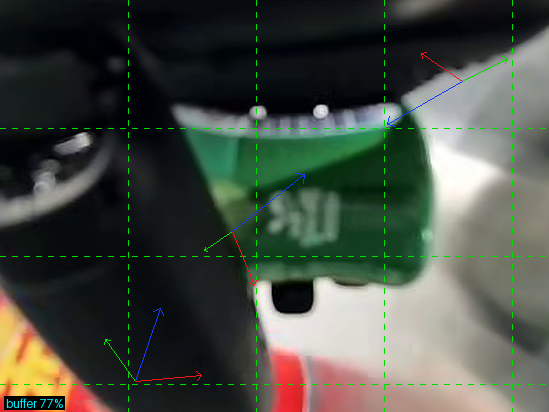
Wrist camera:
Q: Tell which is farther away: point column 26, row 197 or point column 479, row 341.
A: point column 479, row 341
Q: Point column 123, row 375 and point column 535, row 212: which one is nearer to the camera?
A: point column 123, row 375
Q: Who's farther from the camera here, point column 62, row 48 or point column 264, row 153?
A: point column 264, row 153
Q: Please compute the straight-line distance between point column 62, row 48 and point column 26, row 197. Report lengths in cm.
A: 1.9 cm
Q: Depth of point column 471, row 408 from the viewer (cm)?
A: 14.9 cm
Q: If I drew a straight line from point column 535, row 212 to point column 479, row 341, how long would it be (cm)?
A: 4.9 cm
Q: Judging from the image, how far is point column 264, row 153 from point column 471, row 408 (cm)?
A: 12.4 cm
